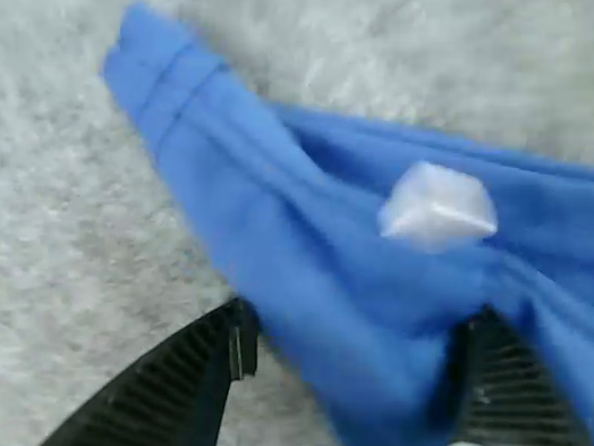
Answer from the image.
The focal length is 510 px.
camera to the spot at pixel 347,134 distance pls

0.102 m

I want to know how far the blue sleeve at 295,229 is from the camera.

0.105 m

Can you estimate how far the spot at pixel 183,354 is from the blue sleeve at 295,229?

0.033 m

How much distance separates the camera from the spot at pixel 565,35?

0.102 m

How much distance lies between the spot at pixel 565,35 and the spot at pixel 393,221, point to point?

0.049 m

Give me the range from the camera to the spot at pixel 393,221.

0.103 m

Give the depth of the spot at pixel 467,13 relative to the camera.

0.100 m

